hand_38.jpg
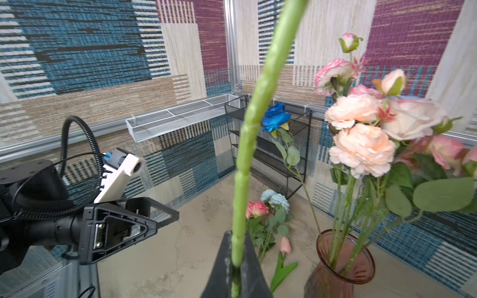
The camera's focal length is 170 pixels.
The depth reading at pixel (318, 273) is 15 inches.
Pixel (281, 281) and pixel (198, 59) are 31 inches apart.
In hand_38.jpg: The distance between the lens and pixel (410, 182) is 10 inches.
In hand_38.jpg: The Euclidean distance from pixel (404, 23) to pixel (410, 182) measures 13 inches.
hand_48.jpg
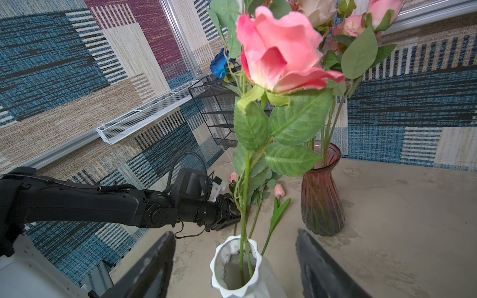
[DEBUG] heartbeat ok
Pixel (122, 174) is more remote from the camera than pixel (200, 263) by 7 inches.
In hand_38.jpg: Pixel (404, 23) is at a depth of 14 inches.
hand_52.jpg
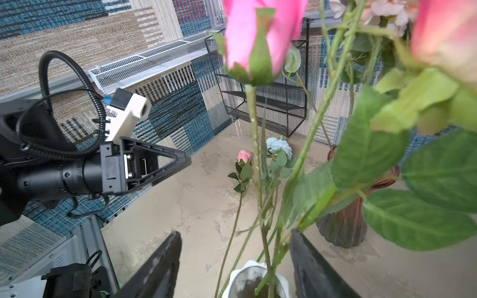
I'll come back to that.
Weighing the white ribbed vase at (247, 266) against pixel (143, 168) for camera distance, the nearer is the white ribbed vase at (247, 266).
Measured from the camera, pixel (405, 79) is 3 inches away.
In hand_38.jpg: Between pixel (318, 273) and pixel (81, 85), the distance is 31 inches.
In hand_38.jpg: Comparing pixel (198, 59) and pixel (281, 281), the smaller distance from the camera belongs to pixel (281, 281).
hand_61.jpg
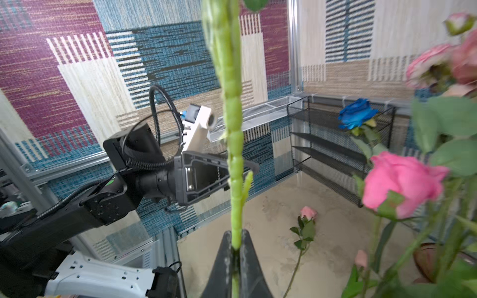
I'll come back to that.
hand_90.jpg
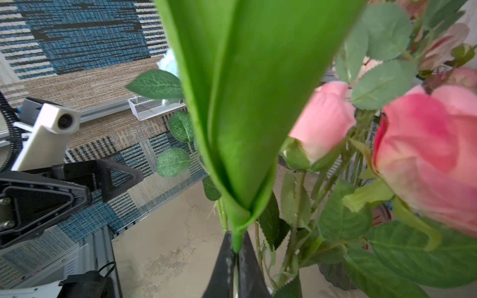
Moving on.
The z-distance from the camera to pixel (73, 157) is 21 inches.
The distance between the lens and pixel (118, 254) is 22 inches.
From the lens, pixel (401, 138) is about 3 inches away.
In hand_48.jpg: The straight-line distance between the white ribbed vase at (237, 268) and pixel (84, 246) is 26 inches.
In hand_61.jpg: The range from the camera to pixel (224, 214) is 31 inches.
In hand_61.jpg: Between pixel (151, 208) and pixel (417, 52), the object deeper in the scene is pixel (151, 208).
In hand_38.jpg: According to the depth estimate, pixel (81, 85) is 19 inches from the camera.
